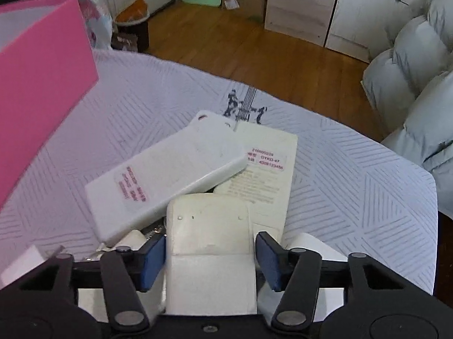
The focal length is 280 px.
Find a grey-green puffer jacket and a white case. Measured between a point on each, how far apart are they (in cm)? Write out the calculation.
Grey-green puffer jacket: at (437, 91), depth ≈ 43.1 cm
White case: at (204, 154), depth ≈ 20.5 cm
Difference in the image plane ≈ 54.4 cm
Depth difference = 43.1 - 20.5 = 22.6 cm
Straight-line distance = sqrt(difference in the image plane^2 + depth difference^2) = sqrt(54.4^2 + 22.6^2) = 58.9 cm
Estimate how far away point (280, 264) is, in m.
0.098
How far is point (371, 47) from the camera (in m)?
1.020
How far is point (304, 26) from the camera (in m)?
1.637
